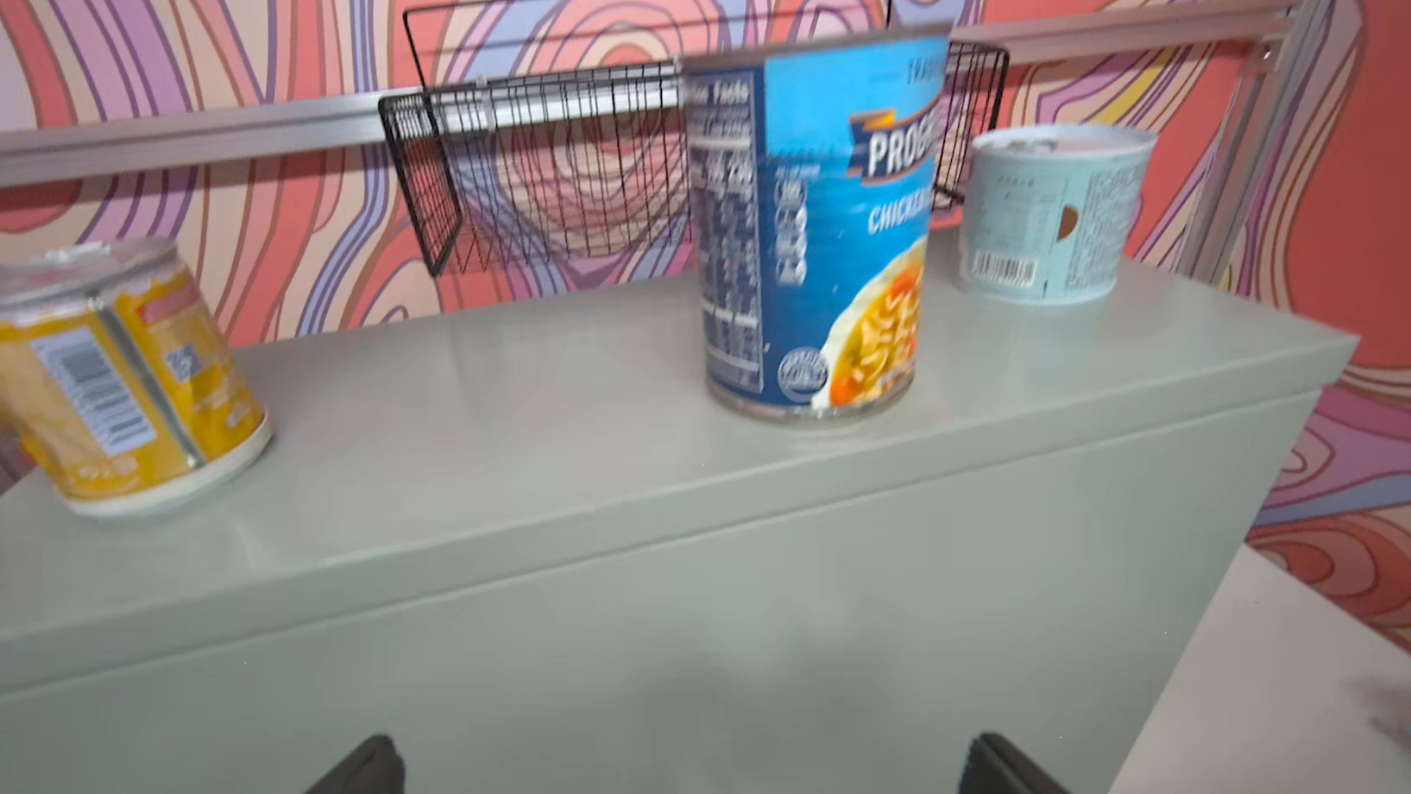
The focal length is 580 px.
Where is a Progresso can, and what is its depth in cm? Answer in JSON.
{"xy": [812, 121], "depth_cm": 16.5}
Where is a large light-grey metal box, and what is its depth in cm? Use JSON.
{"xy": [680, 628], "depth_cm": 22.6}
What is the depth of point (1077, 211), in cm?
25.5
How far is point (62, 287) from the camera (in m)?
0.173
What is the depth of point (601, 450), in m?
0.213
